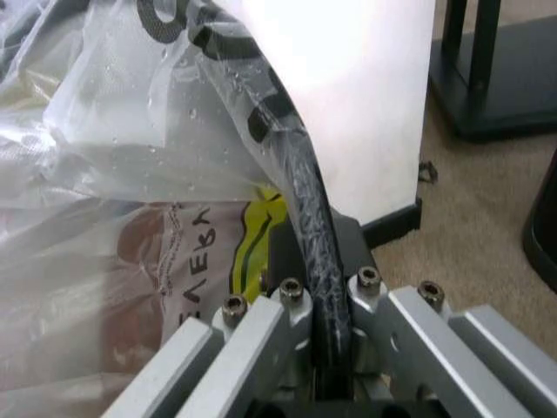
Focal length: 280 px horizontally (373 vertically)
less depth (the spot at pixel (361, 300) vs the spot at pixel (497, 51)) - the spot at pixel (361, 300)
larger camera distance the spot at pixel (503, 127) or the spot at pixel (306, 43) - the spot at pixel (503, 127)
the spot at pixel (332, 71) depth from viewpoint - 39.6 cm
front-most of the spot at pixel (359, 358), the spot at pixel (441, 70) - the spot at pixel (359, 358)
3D distance between the spot at pixel (497, 51) and the spot at pixel (359, 358) - 99.7 cm
estimated 3D distance, the spot at pixel (441, 70) to the spot at pixel (361, 300) - 89.0 cm
